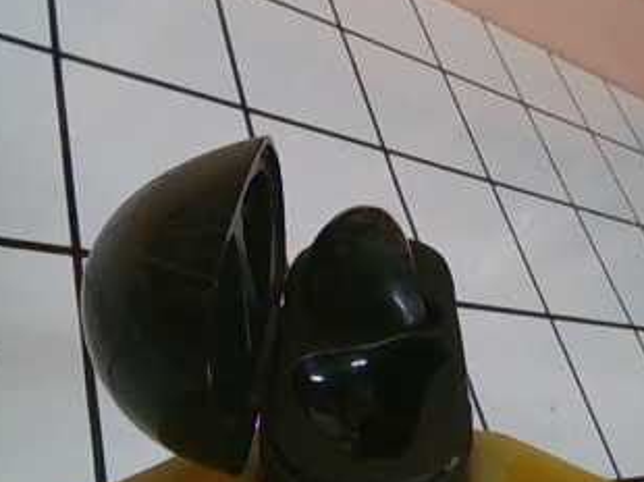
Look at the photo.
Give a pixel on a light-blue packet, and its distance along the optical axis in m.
No light-blue packet in this image
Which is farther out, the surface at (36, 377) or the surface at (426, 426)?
The surface at (36, 377)
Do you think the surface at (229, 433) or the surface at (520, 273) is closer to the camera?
The surface at (229, 433)
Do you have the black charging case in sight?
Yes
